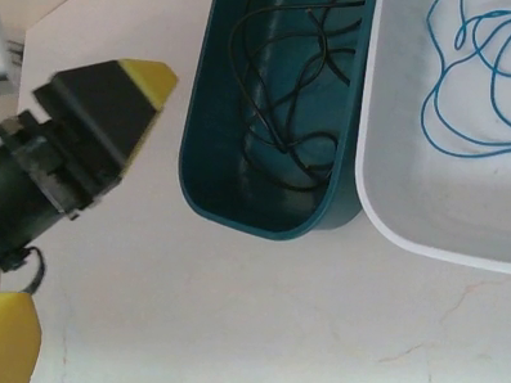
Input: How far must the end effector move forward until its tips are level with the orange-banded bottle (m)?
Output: No orange-banded bottle in view, so I can't say.
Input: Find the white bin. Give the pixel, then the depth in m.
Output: column 388, row 152, 0.327 m
